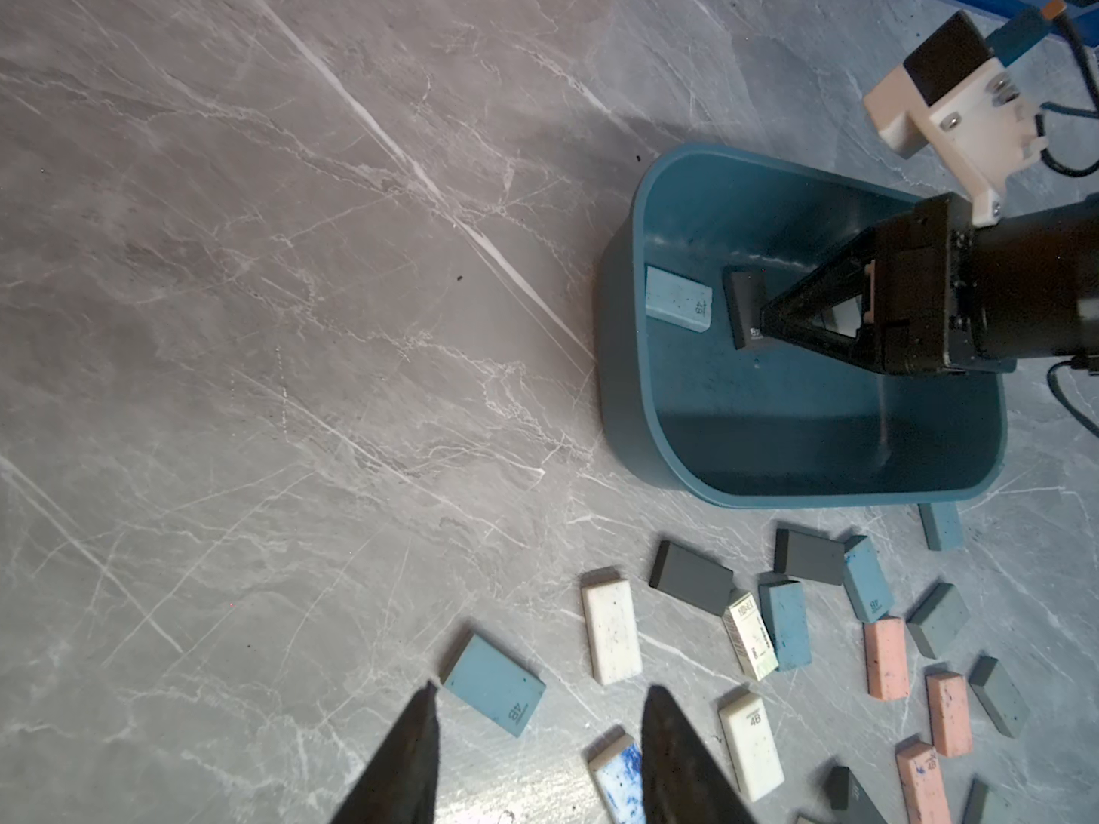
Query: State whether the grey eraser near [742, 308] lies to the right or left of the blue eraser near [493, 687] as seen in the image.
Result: Right
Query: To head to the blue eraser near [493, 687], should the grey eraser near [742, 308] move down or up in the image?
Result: Down
